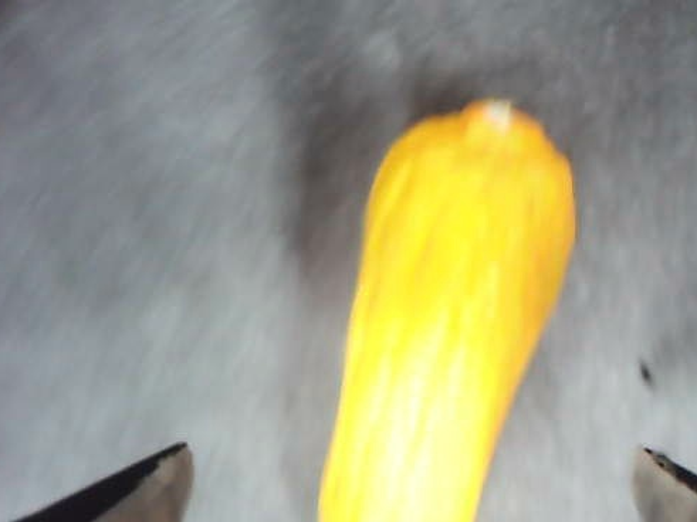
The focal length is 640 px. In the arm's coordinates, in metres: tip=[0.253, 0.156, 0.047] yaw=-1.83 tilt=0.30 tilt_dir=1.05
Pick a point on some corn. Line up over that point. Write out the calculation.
Corn: pixel (443, 369)
Going straight down, the gripper lands at: (425, 461)
Error right in the image ≈ 0.004 m
Error up in the image ≈ 0.022 m
Image right, in the arm's axes = (cos(yaw), sin(yaw)) = (cos(-1.83), sin(-1.83)) = (-0.256, -0.967)
Image up, in the arm's axes = (-sin(yaw), cos(yaw)) = (0.967, -0.256)
Move = error right × image right + error up × image up = 0.004 × (-0.256, -0.967) + 0.022 × (0.967, -0.256) = (0.020, -0.009) m
New position = tip + move = (0.253, 0.156) + (0.020, -0.009) = (0.273, 0.147) m
Length of the move = √(0.020² + (-0.009)²) = 0.022 m
Already lined up (within 0.02 m)? 0.022 ≥ 0.02, so no
